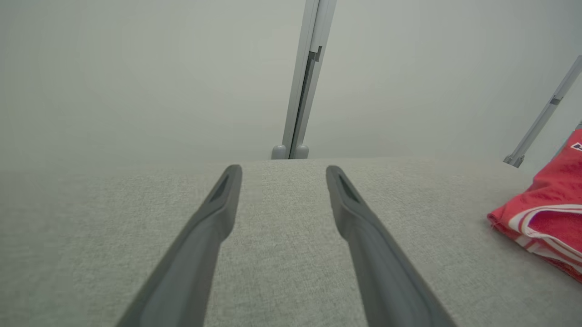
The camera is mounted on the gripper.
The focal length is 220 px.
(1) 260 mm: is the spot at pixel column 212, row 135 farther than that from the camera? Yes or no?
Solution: yes
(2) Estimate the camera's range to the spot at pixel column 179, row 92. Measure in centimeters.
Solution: Close to 47.9 cm.
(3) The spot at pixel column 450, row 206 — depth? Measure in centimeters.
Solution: 26.5 cm, roughly.
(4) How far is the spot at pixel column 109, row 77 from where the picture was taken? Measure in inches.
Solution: Looks like 16.8 in.
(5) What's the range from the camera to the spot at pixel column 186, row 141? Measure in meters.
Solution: Depth: 0.541 m.
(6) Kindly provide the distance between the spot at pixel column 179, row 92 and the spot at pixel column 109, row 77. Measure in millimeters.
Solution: About 130 mm.
